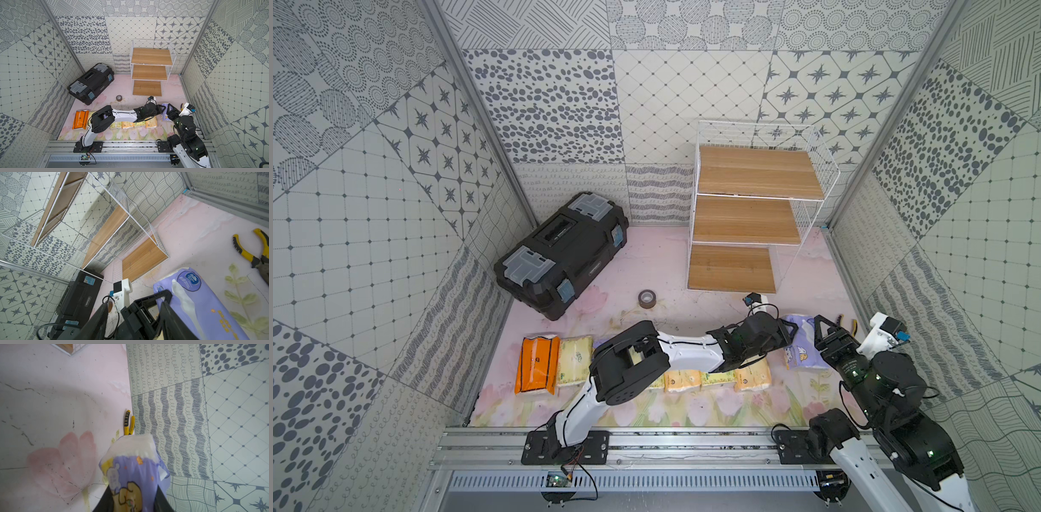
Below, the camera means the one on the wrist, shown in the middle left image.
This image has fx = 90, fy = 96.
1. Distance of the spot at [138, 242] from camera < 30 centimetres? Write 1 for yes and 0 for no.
0
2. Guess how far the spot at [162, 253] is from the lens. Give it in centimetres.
The spot at [162, 253] sits about 42.9 centimetres away.
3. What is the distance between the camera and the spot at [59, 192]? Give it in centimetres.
Its depth is about 22.5 centimetres.
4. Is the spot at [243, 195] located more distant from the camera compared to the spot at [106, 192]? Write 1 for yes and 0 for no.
0
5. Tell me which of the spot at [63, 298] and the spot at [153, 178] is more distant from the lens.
The spot at [63, 298] is deeper.
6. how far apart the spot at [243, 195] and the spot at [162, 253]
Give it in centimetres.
Around 34.1 centimetres.
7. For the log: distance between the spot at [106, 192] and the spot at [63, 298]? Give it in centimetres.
About 70.5 centimetres.
